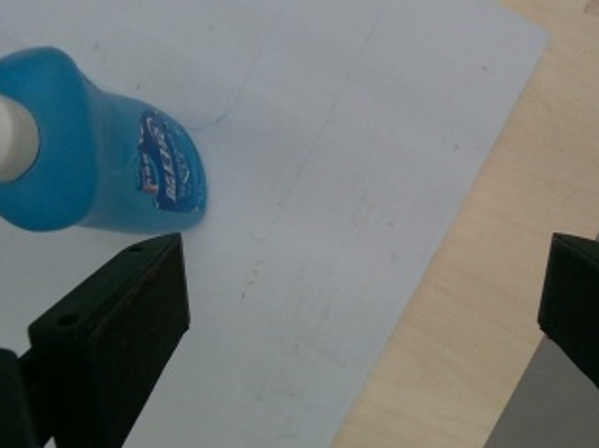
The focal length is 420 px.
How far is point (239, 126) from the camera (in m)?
0.329
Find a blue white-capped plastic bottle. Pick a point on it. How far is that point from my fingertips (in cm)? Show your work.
Where the fingertips would meet: at (356, 252), depth ≈ 11.2 cm
Blue white-capped plastic bottle: at (73, 157), depth ≈ 16.9 cm
Forward = object depth − fingertip depth = 16.9 − 11.2 = 5.7 cm
Right of the fingertips ≈ -11.2 cm
Down from the fingertips ≈ -3.6 cm
Total distance = √(forward² + right² + down²) = √(5.7² + (-11.2)² + (-3.6)²) = 13.1 cm
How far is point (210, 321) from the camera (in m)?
0.330
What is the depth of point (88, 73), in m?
0.332
